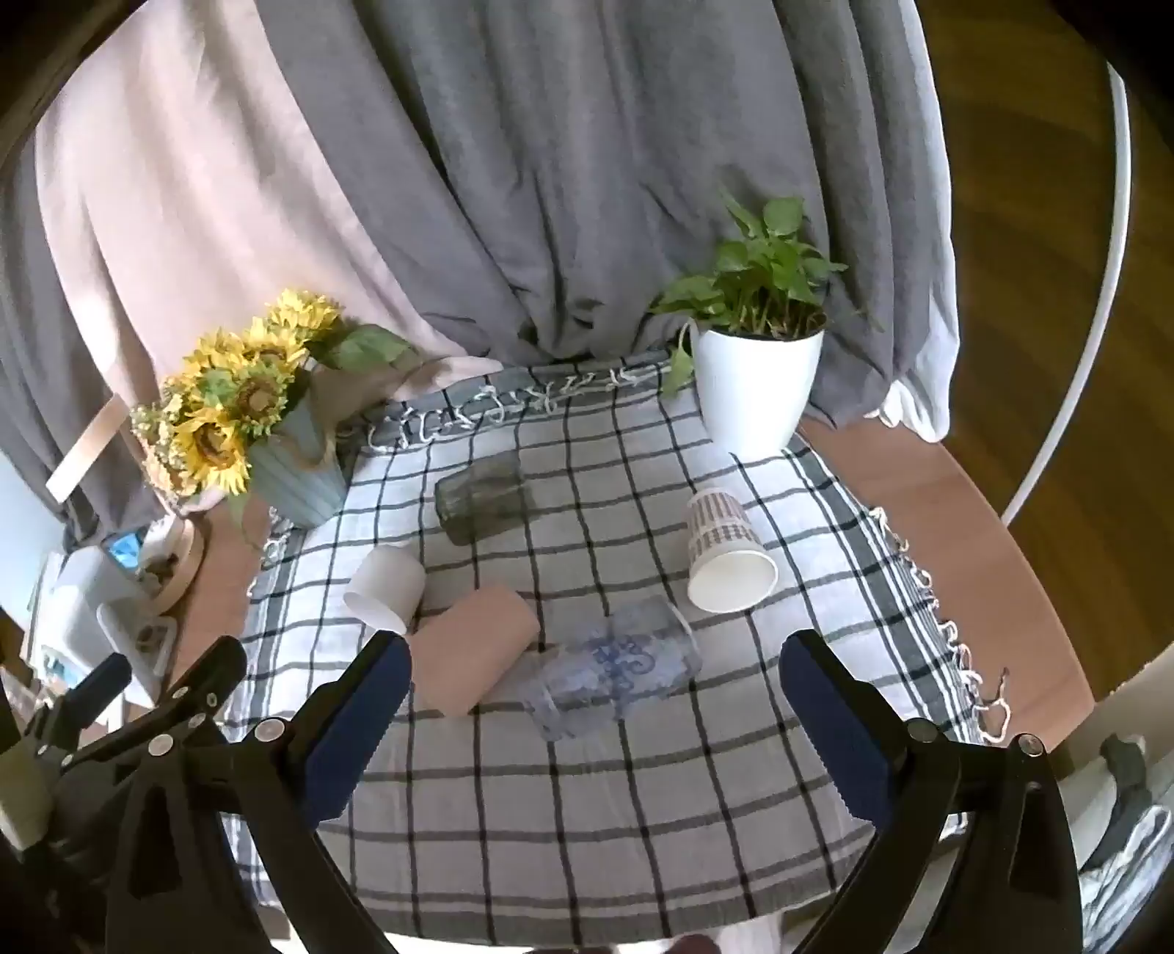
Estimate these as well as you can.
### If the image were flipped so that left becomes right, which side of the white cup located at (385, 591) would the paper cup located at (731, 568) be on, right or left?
left

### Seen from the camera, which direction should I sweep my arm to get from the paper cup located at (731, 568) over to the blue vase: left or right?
left

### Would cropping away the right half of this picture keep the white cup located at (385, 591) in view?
yes

